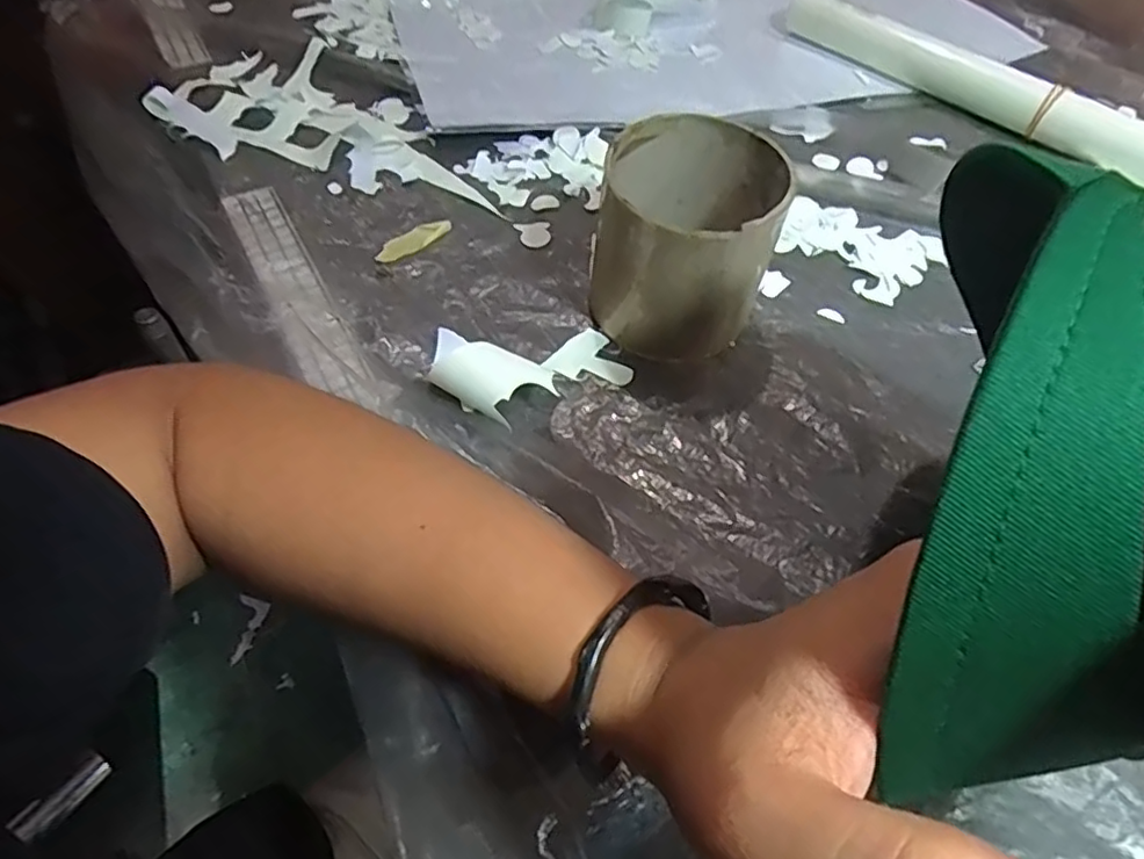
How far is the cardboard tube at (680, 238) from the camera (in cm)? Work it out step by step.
Endpoints: (691, 113), (691, 360)
Physical size ≈ 12.6 cm
Size in the image = 360 − 113 = 247 px
Focal length ≈ 700 px
Distance from the camera = focal length × physical size / size in the image = 700 × 12.6 / 247 = 35.7 cm
